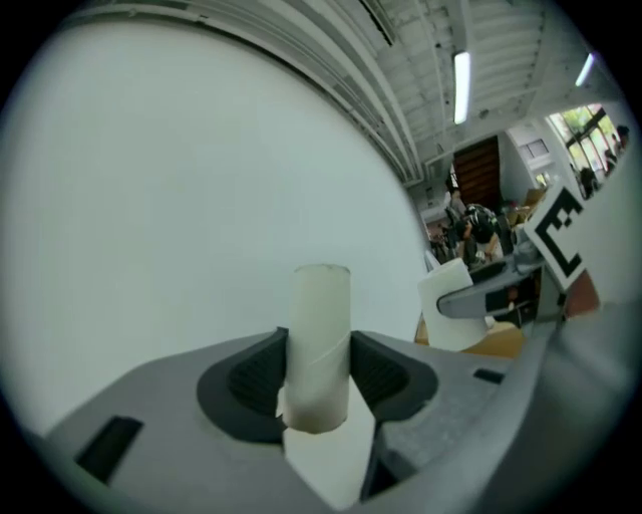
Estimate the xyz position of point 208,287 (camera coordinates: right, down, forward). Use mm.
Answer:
(-146, 41, 166)

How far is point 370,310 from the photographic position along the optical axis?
44.0 centimetres

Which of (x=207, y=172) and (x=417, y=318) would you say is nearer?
(x=207, y=172)

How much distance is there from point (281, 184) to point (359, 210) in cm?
37.3

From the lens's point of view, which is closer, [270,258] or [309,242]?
[270,258]

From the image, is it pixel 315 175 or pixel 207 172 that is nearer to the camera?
pixel 207 172

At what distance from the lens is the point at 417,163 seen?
2213 millimetres

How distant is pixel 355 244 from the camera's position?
48.0 centimetres

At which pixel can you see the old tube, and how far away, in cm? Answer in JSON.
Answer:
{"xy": [322, 331], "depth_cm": 9.8}

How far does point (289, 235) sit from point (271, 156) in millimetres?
208

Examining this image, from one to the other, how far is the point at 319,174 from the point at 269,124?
0.698 ft

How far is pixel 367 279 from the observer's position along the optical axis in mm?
477

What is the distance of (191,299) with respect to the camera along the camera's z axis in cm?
14.7

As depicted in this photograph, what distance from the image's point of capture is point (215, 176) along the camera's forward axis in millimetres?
206

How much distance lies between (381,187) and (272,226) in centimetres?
110.4

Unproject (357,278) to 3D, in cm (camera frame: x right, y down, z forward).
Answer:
(10.5, 6.6, 43.4)

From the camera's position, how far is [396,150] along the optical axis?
189.2cm

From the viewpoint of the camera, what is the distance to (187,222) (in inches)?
6.43
